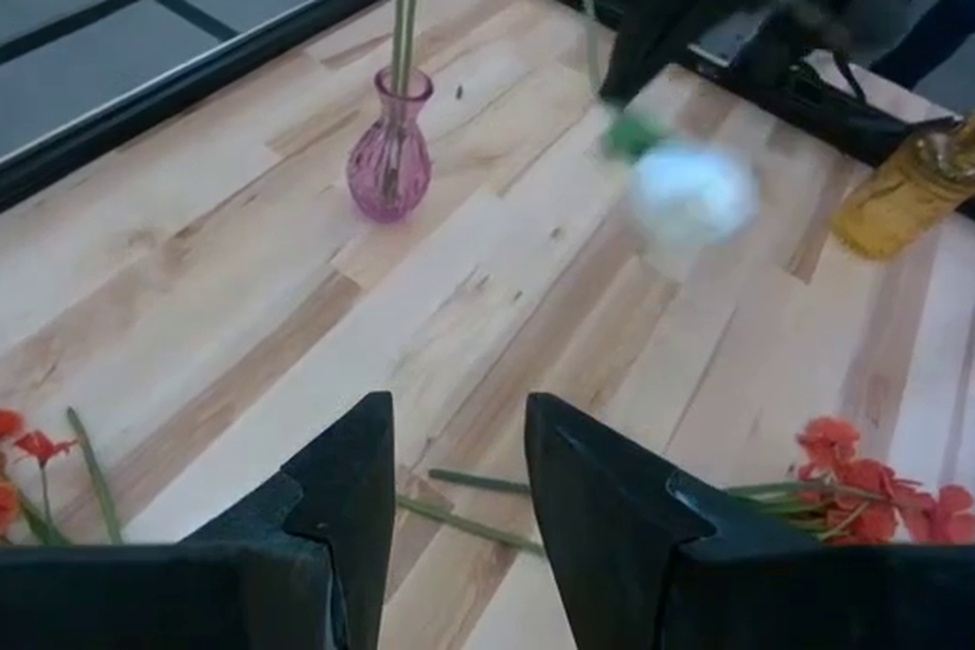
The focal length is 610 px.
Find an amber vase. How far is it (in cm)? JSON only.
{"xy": [915, 181], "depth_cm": 48.1}
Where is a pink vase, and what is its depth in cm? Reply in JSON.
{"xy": [387, 153], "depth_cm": 41.2}
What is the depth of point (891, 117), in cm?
61.3
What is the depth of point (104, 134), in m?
0.451
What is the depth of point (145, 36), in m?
1.865
